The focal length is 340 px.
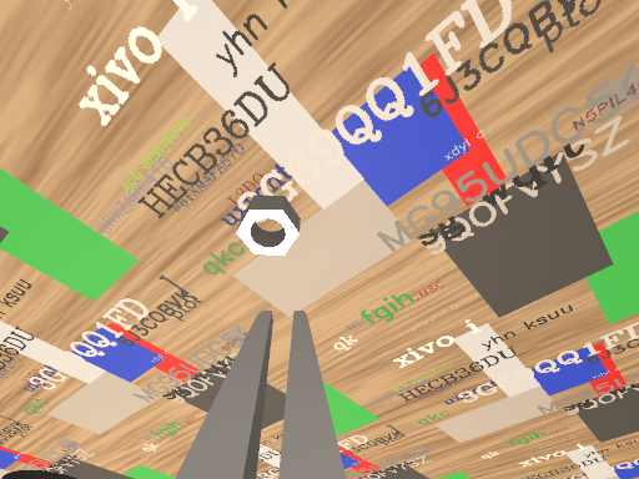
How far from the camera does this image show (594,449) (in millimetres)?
326

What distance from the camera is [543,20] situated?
122 millimetres

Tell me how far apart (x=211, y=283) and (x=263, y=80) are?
11.5cm

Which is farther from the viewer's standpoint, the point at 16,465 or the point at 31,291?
the point at 16,465

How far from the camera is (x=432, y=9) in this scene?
0.120m

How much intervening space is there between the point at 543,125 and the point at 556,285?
103 mm

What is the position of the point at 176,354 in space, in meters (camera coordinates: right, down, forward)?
(-0.099, 0.080, 0.233)

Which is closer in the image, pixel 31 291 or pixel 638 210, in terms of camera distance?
pixel 638 210

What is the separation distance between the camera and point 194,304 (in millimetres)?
205

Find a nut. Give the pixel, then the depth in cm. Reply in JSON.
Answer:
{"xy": [263, 237], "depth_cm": 16.9}

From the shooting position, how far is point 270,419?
286 mm

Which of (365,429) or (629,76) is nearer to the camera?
(629,76)

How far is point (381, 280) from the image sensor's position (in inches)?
7.68

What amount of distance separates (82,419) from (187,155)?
26.9cm

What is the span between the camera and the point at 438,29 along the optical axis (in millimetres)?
124

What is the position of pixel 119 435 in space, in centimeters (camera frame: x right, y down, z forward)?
(-17.7, 17.4, 30.0)

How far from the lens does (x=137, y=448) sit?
1.030 feet

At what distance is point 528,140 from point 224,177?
0.137 meters
